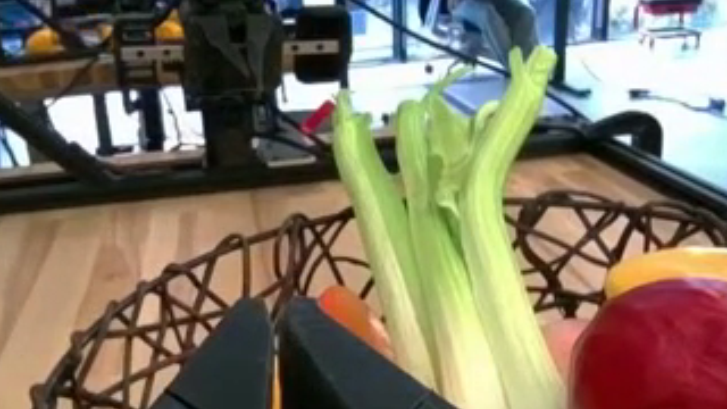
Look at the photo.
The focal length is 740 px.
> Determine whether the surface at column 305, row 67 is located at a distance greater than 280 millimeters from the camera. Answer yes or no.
yes
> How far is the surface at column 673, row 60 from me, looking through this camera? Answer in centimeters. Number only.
478.7
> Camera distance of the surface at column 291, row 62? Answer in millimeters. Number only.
620
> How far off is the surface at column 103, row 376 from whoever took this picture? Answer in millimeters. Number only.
447
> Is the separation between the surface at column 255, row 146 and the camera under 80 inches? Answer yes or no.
yes
